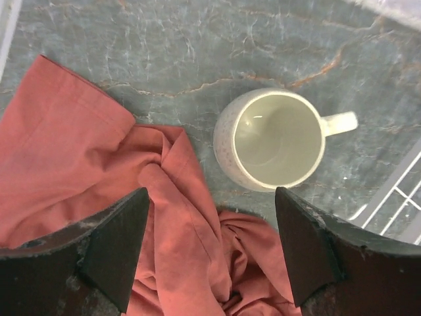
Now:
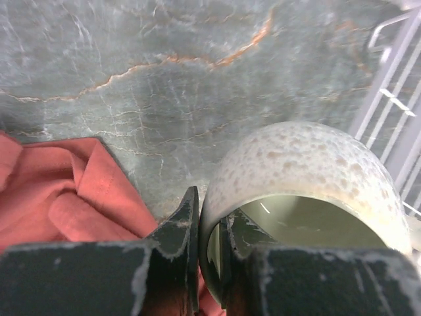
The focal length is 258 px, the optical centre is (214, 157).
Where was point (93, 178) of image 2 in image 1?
[175, 156]
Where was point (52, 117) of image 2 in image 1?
[155, 107]
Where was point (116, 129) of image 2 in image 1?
[198, 124]
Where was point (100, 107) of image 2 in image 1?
[190, 105]
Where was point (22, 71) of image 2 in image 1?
[144, 72]
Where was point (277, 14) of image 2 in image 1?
[347, 51]
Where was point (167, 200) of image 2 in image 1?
[226, 190]
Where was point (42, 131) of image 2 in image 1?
[147, 116]
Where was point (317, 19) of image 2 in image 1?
[385, 58]
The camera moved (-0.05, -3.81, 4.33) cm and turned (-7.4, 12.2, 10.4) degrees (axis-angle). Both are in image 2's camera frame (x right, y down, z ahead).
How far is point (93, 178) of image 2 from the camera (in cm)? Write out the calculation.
Same point in image 1: (175, 156)
Lens distortion: small
Without the rotation = (175, 156) rotated by (7.4, -12.2, -10.4) degrees = (113, 134)
Shift in y = 134 − 178 = -44 px
Pixels from centre = 134 − 157 = -23 px
Depth = (focal length × move down − pixels from centre × move ahead) / shift = (258 × (-3.81) − (-23) × 4.33) / (-44) = (-982.98 − (-99.59)) / (-44) = -883.39 / (-44) = 20.1 cm
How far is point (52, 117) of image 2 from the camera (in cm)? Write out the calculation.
Same point in image 1: (155, 107)
Lens distortion: small
Without the rotation = (155, 107) rotated by (7.4, -12.2, -10.4) degrees = (78, 84)
Shift in y = 84 − 117 = -33 px
Pixels from centre = 84 − 157 = -73 px
Depth = (focal length × move down − pixels from centre × move ahead) / shift = (258 × (-3.81) − (-73) × 4.33) / (-33) = (-982.98 − (-316.09)) / (-33) = -666.89 / (-33) = 20.2 cm
